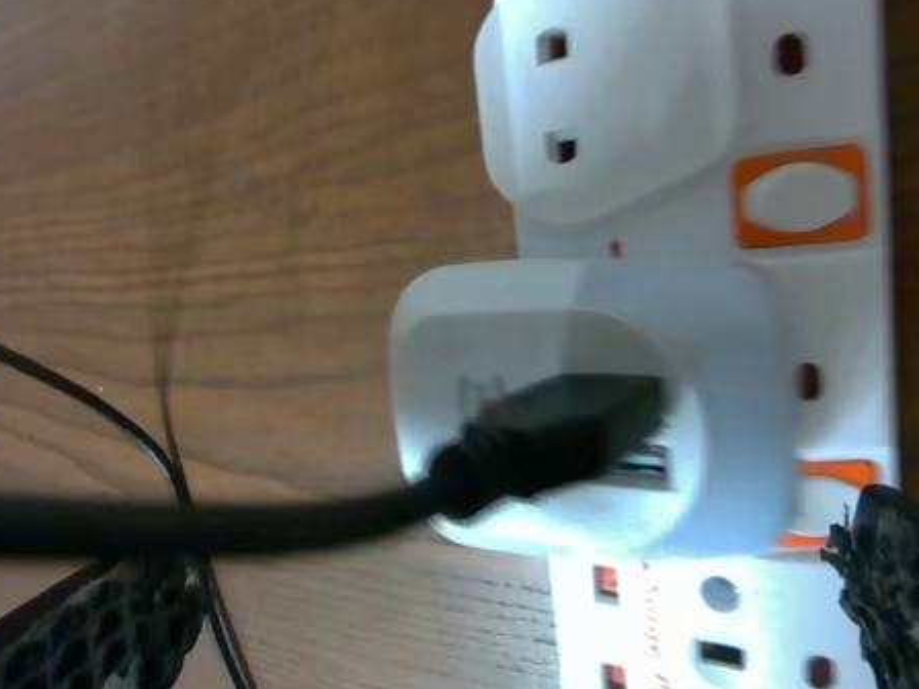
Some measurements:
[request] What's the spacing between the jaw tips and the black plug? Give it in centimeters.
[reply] 3 centimeters
